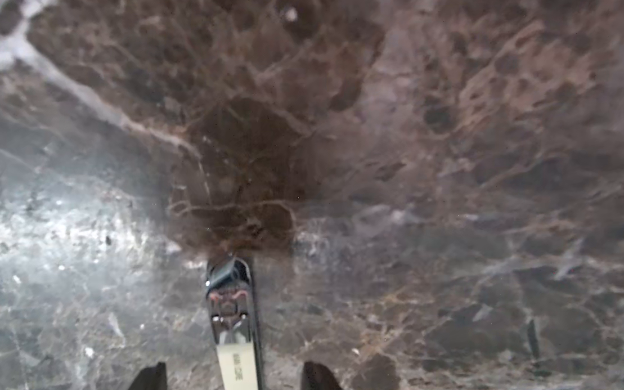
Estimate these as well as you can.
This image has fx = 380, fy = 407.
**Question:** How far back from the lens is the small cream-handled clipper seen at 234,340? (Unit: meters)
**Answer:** Around 0.103 m

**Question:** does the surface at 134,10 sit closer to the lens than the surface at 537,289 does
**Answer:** Yes

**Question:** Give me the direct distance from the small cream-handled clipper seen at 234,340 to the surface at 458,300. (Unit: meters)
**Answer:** Around 0.068 m

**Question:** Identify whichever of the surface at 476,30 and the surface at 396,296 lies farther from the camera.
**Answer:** The surface at 396,296

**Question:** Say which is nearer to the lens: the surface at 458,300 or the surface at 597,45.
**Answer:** The surface at 597,45

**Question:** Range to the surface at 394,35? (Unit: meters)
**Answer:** Around 0.089 m

